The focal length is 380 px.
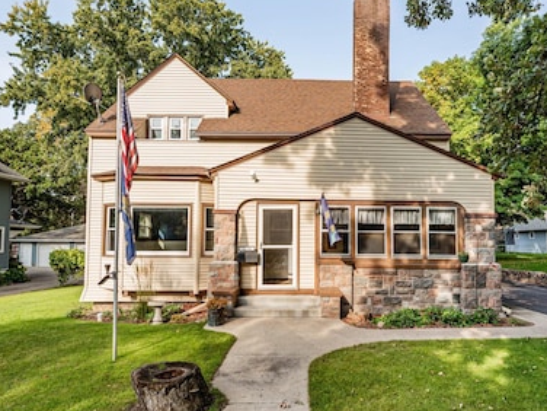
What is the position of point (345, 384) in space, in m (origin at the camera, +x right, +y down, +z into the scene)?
(1.08, 2.62, 5.36)

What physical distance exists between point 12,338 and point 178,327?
11.0ft

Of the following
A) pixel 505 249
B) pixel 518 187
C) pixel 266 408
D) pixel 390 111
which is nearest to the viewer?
pixel 266 408

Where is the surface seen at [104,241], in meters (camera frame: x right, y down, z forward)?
(-5.24, 1.17, 12.54)

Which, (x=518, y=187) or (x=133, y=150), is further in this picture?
(x=518, y=187)

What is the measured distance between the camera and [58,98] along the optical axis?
82.3ft

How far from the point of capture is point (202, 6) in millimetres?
28226

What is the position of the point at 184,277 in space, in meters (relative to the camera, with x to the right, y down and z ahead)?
(-2.64, 2.23, 11.81)

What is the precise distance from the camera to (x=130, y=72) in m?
27.9

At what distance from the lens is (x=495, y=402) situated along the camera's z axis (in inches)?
177

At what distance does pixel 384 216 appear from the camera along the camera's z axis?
10291mm

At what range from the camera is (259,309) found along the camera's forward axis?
32.8 feet

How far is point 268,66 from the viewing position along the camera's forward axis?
30239mm

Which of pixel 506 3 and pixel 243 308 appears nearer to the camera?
pixel 506 3

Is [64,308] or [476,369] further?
[64,308]

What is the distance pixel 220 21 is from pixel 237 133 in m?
20.2

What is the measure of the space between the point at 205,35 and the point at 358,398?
93.0 feet

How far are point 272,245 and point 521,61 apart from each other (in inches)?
285

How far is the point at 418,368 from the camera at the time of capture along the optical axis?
19.1ft

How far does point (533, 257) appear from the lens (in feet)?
81.2

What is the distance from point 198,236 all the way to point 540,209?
64.5ft

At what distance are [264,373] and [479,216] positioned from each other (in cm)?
739

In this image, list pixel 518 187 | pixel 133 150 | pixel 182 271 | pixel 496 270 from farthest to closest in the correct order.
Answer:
1. pixel 518 187
2. pixel 182 271
3. pixel 496 270
4. pixel 133 150
